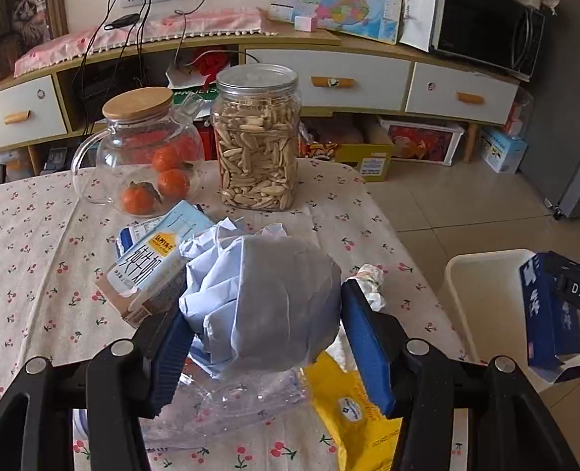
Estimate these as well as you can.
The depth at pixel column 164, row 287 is 0.244 metres.
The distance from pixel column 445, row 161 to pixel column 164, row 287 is 1.116 metres.
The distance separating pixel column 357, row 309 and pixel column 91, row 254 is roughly 0.312 metres.
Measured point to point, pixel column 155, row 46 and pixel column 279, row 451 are 0.840 metres apart.
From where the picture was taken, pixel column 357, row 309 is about 0.099 metres away.
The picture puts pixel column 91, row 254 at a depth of 0.295 metres.
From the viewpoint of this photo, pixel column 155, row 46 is 0.627 metres away.
